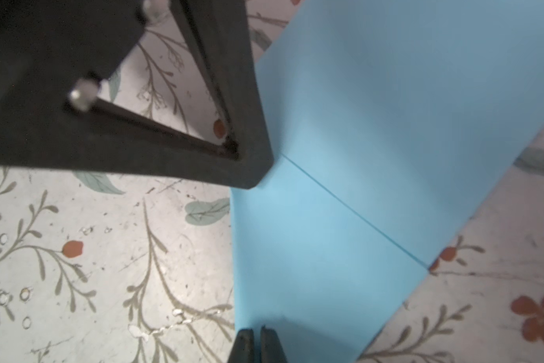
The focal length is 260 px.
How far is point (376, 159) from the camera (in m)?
0.100
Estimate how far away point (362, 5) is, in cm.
11.1
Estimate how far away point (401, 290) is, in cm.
9.2
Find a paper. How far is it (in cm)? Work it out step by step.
Location: (423, 65)
Opposite edges: (276, 41), (478, 205)
Apparent span = √((478 − 276)² + (205 − 41)²) = 260 px
Physical span ≈ 9.9 cm
Distance from the camera = focal length × physical span / apparent span = 260 × 9.9 / 260 = 9.9 cm
